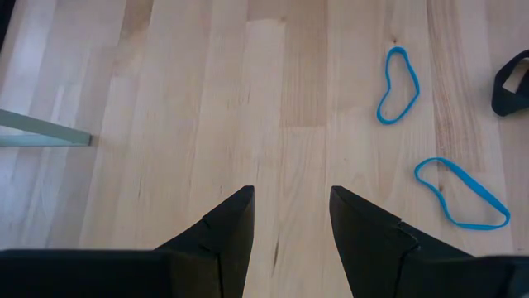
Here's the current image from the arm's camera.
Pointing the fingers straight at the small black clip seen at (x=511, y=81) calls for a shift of 0.20 m right and 0.03 m up.
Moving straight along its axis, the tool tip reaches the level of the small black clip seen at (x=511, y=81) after 0.13 m.
